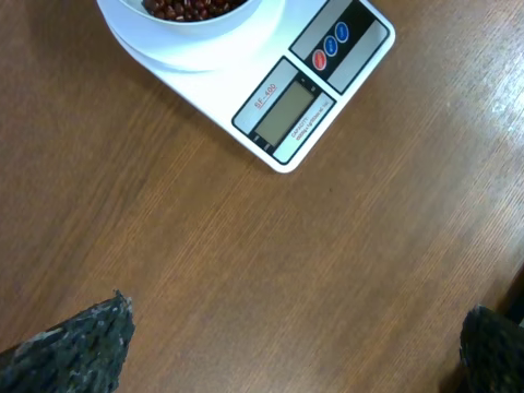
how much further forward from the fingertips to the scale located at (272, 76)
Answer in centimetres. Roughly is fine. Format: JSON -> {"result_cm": 22}
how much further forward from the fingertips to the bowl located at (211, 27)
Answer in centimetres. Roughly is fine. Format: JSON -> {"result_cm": 18}
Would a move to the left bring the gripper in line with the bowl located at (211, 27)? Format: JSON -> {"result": true}
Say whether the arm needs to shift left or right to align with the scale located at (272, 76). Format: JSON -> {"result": "left"}
